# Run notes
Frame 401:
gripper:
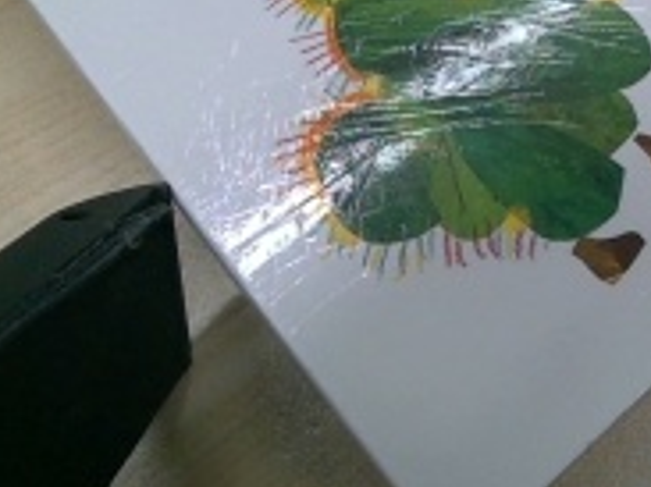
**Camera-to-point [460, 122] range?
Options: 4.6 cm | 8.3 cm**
8.3 cm

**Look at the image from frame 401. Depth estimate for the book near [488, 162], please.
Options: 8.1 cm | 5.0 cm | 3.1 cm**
8.1 cm

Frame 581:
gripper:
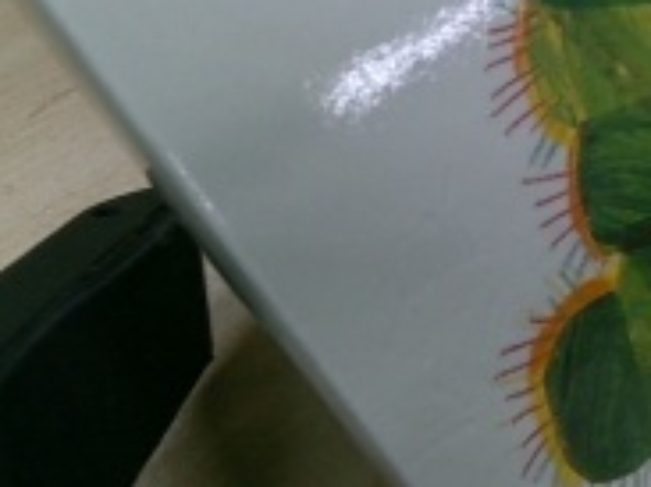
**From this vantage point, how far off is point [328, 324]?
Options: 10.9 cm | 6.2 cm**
6.2 cm

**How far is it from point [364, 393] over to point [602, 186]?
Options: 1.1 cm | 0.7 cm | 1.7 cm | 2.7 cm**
2.7 cm

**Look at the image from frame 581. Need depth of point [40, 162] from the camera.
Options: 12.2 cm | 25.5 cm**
12.2 cm

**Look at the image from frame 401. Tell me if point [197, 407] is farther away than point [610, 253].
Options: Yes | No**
Yes

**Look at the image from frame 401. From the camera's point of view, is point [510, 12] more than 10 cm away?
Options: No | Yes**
No

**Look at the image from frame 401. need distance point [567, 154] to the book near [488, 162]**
0.8 cm

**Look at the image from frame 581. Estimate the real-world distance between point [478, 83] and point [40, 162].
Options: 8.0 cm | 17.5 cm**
8.0 cm

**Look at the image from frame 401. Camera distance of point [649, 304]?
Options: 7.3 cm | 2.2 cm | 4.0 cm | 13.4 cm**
7.3 cm

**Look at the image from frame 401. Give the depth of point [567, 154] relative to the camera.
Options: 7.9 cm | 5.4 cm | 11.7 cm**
7.9 cm

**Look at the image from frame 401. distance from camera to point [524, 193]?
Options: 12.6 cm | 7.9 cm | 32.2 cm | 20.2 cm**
7.9 cm

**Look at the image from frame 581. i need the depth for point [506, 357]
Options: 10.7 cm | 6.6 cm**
6.6 cm

